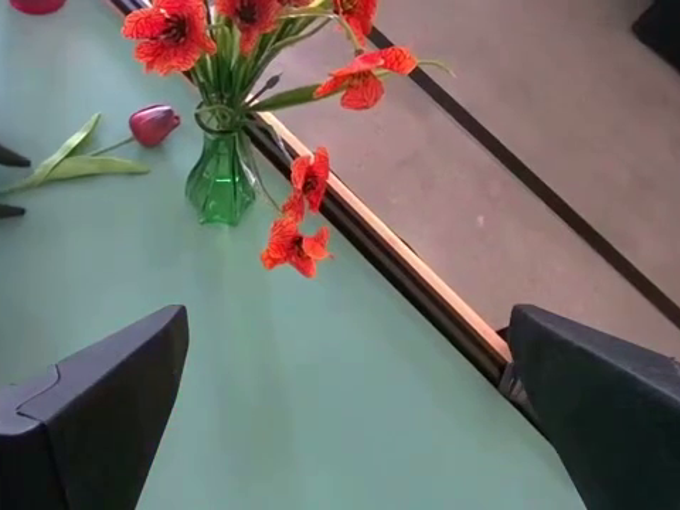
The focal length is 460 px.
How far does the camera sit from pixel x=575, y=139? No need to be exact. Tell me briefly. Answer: Maybe 179 centimetres.
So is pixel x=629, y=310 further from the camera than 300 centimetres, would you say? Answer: No
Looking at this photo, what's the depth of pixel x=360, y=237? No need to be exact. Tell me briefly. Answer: The camera is 44 centimetres from pixel x=360, y=237.
